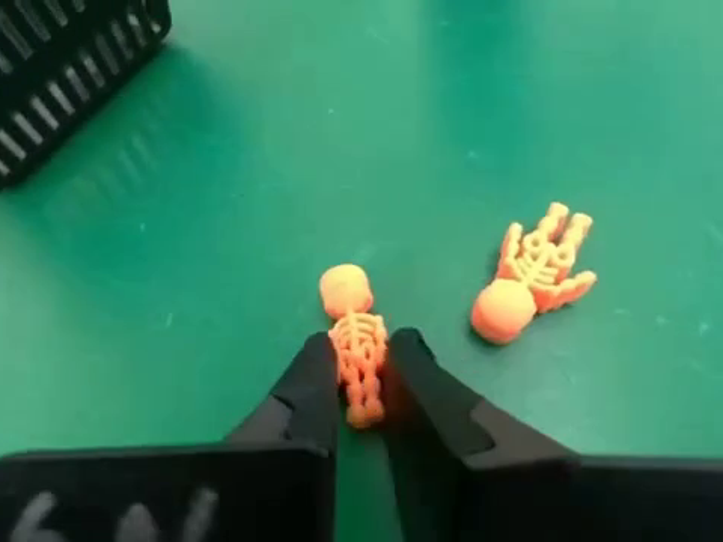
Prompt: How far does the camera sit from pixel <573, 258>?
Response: 11.6 cm

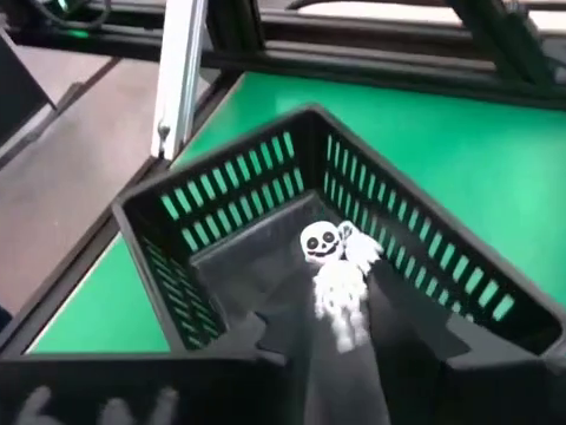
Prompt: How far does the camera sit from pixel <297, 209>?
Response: 22.1 cm

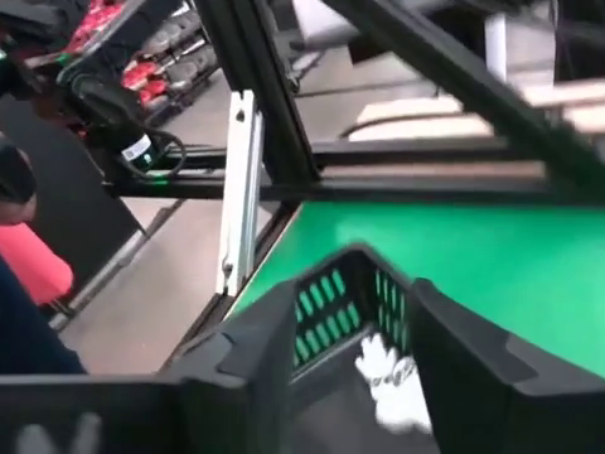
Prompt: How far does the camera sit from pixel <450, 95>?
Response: 24.2 cm

